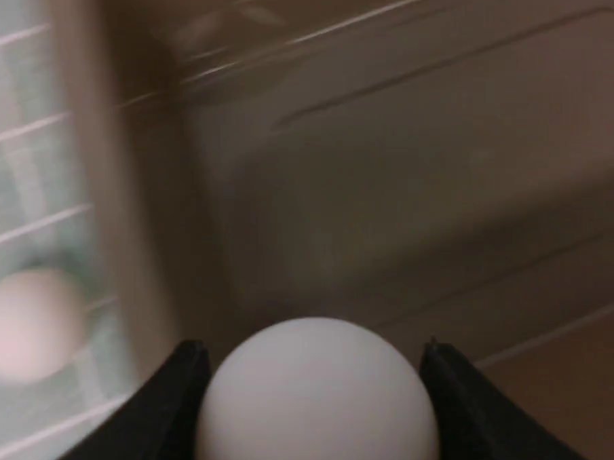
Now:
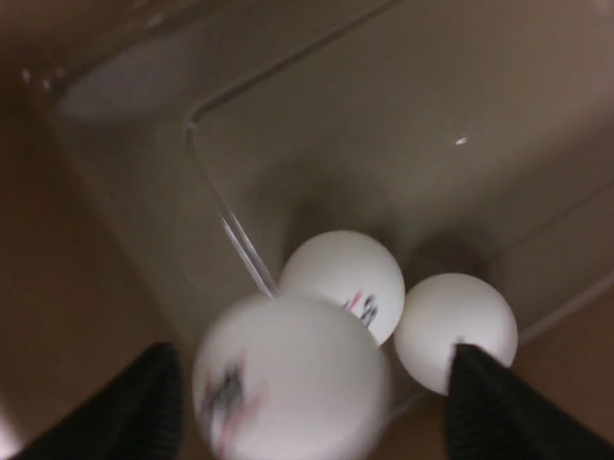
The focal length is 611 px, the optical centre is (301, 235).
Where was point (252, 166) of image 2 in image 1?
[313, 166]
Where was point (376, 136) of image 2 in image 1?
[414, 160]
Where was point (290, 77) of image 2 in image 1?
[352, 107]
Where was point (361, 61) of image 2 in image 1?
[409, 103]
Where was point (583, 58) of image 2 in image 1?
[594, 126]
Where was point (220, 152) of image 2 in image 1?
[291, 152]
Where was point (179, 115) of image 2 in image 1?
[264, 121]
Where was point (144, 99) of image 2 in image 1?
[241, 107]
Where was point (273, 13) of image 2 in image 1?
[345, 62]
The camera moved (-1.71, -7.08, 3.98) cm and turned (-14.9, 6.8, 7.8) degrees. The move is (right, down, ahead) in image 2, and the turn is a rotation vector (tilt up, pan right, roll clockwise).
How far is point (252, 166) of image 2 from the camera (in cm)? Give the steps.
Same point in image 1: (313, 166)
Lens distortion: small
Corrected for the turn = (313, 166) rotated by (14.9, -6.8, -7.8) degrees = (217, 0)
Disparity in y = 0 - 166 = -166 px
Pixels from centre = 0 - 235 = -235 px
Depth = (focal length * move down - pixels from centre * move ahead) / disparity = (611 * (-7.08) - (-235) * 3.98) / (-166) = (-4325.88 - (-935.3)) / (-166) = -3390.58 / (-166) = 20.4 cm
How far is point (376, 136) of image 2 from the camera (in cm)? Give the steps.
Same point in image 1: (414, 160)
Lens distortion: small
Corrected for the turn = (414, 160) rotated by (14.9, -6.8, -7.8) degrees = (322, -19)
Disparity in y = -19 - 136 = -155 px
Pixels from centre = -19 - 235 = -254 px
Depth = (focal length * move down - pixels from centre * move ahead) / disparity = (611 * (-7.08) - (-254) * 3.98) / (-155) = (-4325.88 - (-1010.92)) / (-155) = -3314.96 / (-155) = 21.4 cm
